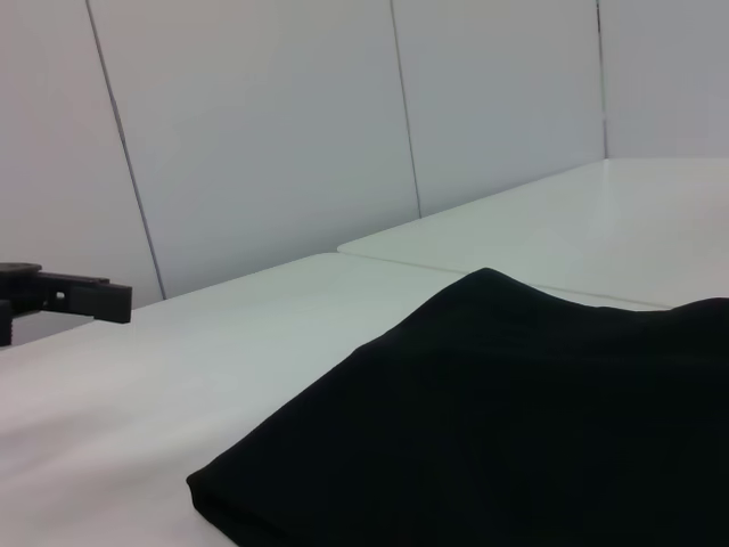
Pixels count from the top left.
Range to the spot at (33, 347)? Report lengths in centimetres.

It's roughly 70.1 centimetres from the lens.

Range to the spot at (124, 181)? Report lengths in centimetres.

It's roughly 80.1 centimetres from the lens.

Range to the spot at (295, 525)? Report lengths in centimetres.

It's roughly 32.4 centimetres from the lens.

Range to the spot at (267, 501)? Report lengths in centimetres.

It's roughly 34.8 centimetres from the lens.

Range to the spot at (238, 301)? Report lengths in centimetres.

It's roughly 73.9 centimetres from the lens.

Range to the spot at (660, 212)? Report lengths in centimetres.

It's roughly 80.8 centimetres from the lens.

